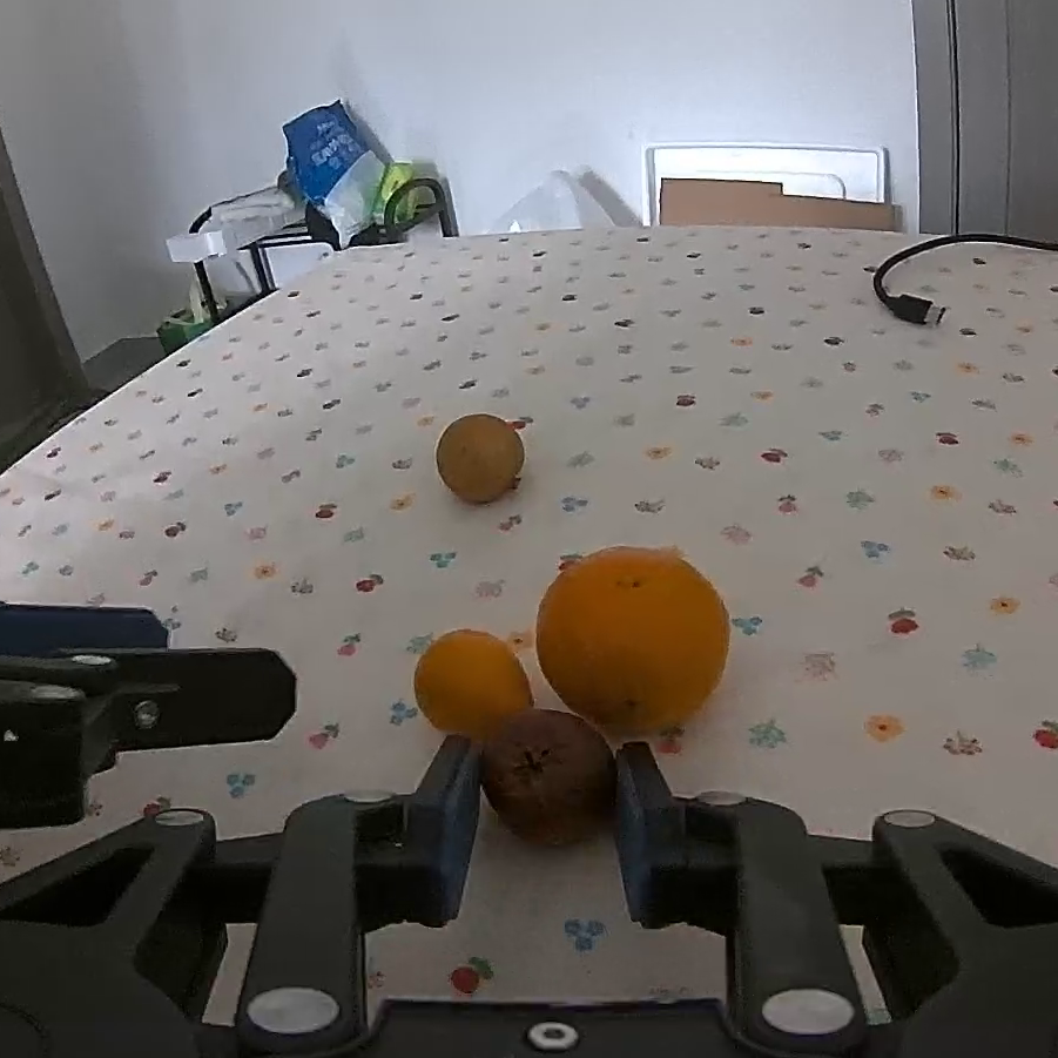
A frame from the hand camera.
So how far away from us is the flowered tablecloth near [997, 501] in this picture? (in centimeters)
about 22.0 cm
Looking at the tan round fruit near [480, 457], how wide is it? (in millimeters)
about 26 mm
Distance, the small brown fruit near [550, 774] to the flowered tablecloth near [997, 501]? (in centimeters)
about 15.6 cm
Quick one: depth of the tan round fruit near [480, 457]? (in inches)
about 10.0 in
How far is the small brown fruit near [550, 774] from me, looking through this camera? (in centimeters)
about 13.6 cm
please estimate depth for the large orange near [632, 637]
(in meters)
about 0.166 m
